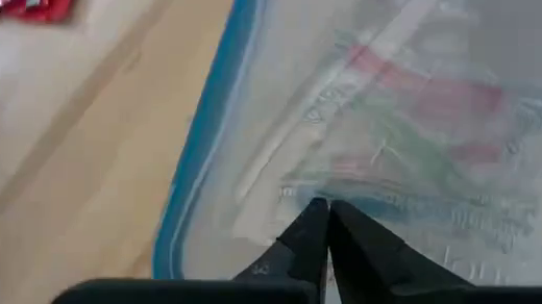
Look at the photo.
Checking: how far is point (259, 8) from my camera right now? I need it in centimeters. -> It's 21 centimeters away.
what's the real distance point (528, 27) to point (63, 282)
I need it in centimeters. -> They're about 31 centimeters apart.
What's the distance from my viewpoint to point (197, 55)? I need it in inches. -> Somewhere near 8 inches.
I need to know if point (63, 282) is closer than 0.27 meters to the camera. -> yes
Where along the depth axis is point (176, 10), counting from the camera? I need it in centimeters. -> The camera is 22 centimeters from point (176, 10).
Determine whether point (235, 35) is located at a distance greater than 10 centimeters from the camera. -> yes
